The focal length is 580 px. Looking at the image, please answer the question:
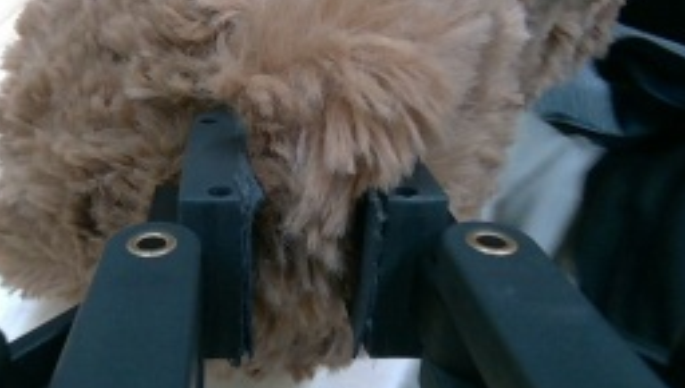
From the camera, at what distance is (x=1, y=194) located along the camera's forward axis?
0.140 meters

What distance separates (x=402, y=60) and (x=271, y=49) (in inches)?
0.91

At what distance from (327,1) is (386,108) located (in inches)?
1.04

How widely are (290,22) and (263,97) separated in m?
0.017

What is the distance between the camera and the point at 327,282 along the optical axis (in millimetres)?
105

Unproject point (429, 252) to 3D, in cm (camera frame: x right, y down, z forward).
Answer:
(1.3, 0.9, 9.3)

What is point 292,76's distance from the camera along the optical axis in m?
0.101

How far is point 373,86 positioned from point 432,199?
22 mm

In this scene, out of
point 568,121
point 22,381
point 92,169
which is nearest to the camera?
point 22,381

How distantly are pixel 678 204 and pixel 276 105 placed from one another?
0.827 feet

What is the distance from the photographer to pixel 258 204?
0.095 metres

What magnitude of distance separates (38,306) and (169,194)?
0.110m

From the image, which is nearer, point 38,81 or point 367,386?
point 38,81

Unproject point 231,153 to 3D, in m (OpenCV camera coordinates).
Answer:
(-0.018, -0.007, 0.093)

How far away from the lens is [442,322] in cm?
8.5

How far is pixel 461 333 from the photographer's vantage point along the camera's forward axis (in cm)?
7.5

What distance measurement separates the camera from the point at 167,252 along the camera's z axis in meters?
0.074

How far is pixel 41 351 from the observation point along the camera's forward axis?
2.62 inches

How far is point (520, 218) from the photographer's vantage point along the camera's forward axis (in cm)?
31.3

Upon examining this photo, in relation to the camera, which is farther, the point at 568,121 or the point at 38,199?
the point at 568,121

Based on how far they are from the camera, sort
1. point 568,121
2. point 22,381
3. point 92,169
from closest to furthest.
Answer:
point 22,381
point 92,169
point 568,121

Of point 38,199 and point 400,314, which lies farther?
point 38,199

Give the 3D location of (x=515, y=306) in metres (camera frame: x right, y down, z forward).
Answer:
(0.019, 0.013, 0.070)
